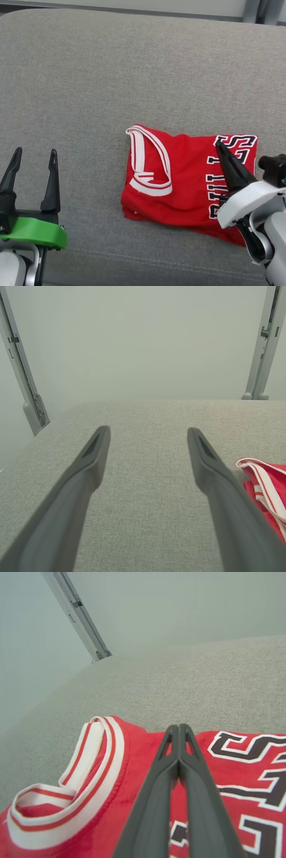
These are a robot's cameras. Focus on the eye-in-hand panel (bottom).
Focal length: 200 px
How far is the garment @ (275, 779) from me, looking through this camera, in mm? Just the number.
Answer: 104
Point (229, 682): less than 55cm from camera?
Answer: yes
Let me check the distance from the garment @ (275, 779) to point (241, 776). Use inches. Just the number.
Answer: 0.8
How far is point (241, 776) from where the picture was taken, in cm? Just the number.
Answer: 11.9
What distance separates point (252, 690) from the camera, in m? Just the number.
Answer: 0.210
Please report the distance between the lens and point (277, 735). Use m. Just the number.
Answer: 0.125
